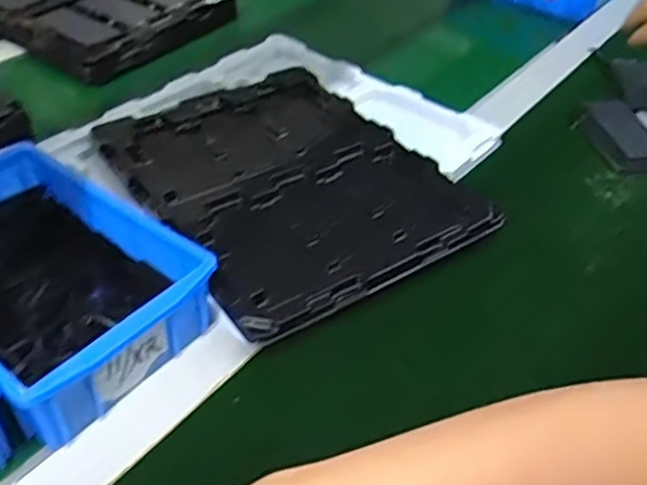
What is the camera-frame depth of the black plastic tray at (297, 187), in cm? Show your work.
Edges: (91, 132), (504, 222)
Actual span parallel to the image plane ≈ 34.2 cm
Apparent span = √((504 - 91)² + (222 - 132)²) = 423 px
Focal length ≈ 680 px
Distance = focal length × actual span / apparent span = 680 × 34.2 / 423 = 55.0 cm
